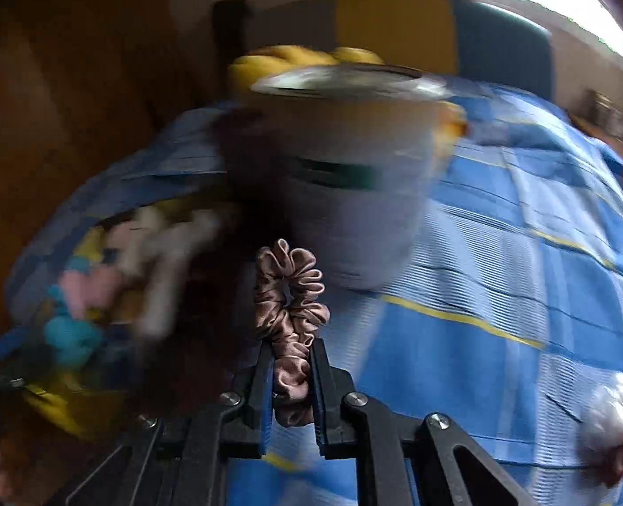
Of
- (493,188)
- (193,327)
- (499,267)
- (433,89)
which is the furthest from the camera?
(493,188)

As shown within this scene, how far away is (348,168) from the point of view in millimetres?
151

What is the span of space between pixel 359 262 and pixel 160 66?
4.566 feet

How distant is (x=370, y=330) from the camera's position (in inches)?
8.08

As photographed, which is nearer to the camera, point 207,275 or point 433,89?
point 433,89

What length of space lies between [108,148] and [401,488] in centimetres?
125.4

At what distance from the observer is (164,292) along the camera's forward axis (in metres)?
0.181

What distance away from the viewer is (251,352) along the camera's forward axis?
0.198 m

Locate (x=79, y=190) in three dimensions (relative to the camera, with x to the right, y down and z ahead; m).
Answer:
(-0.747, -0.226, 0.630)

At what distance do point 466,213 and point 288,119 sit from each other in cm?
24.1

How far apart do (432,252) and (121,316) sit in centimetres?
34.1

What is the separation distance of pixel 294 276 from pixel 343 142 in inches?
3.11

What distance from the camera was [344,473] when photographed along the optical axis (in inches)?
4.99

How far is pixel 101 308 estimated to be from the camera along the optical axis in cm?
24.5

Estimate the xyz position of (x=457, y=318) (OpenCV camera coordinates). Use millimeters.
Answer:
(124, 52, 200)

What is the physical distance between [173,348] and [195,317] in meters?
0.030

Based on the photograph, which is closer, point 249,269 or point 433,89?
point 433,89

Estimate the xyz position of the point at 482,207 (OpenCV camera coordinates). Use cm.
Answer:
(21.4, -6.1, 28.9)

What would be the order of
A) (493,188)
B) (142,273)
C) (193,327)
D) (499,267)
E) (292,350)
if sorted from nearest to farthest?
(292,350)
(193,327)
(499,267)
(142,273)
(493,188)

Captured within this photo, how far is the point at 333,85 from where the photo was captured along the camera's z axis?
5.38 inches

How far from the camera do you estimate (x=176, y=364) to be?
0.143 m

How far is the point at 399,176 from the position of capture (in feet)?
0.510

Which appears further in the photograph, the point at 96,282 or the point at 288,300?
the point at 96,282
